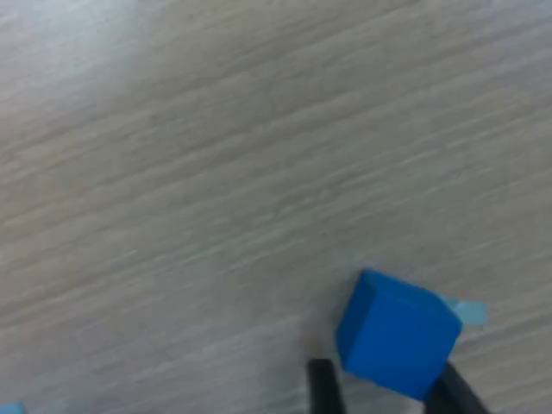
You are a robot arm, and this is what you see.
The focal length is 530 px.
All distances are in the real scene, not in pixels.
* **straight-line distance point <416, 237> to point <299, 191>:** 40 millimetres
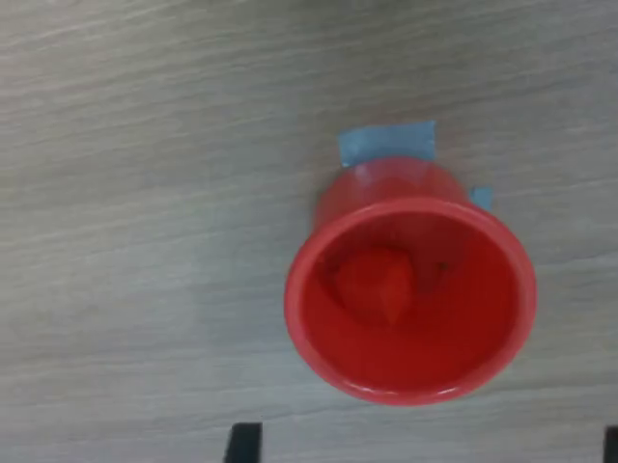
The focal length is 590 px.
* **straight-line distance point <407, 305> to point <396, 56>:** 116 millimetres
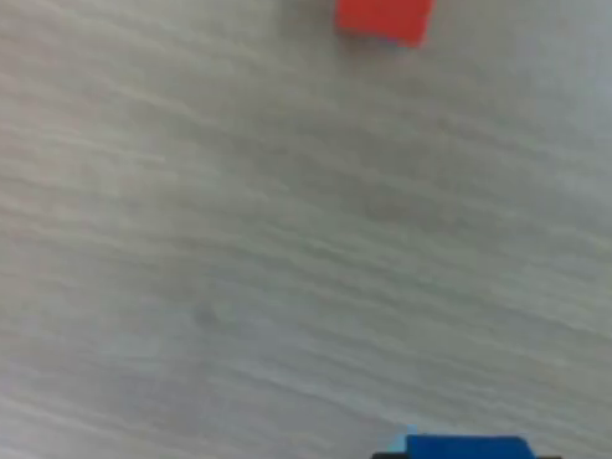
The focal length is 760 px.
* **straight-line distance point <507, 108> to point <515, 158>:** 17 millimetres
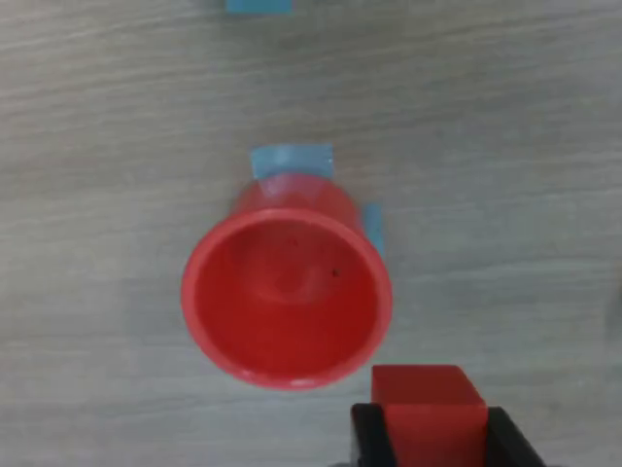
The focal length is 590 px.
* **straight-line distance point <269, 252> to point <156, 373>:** 117 millimetres
